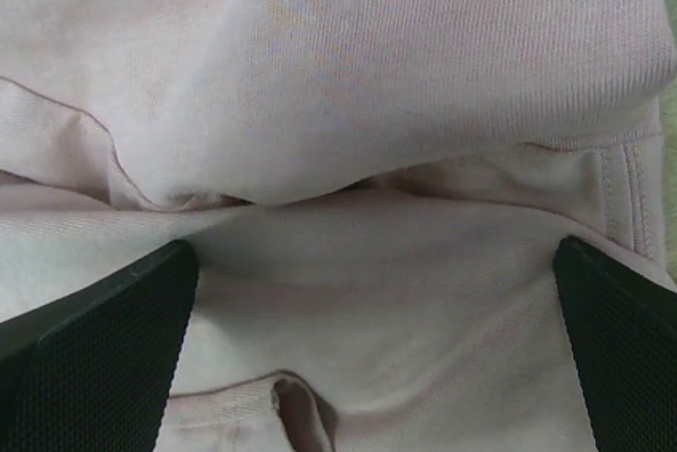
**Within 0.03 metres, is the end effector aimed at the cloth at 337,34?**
no

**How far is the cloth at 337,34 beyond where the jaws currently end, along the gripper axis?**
1.6 centimetres

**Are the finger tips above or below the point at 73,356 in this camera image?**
above

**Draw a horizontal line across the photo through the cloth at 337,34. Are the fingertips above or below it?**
below

